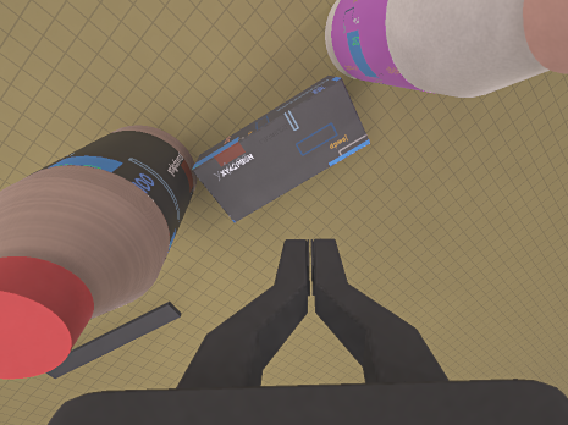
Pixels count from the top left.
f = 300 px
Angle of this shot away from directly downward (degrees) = 27
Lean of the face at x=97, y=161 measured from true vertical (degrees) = 0
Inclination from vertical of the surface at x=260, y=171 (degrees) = 90
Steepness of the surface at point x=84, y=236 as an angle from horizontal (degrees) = 59
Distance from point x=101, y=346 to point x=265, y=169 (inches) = 7.6
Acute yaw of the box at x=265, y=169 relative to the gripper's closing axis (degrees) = 28
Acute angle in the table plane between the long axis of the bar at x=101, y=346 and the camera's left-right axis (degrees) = 27
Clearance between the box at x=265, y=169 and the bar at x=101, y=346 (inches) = 3.8
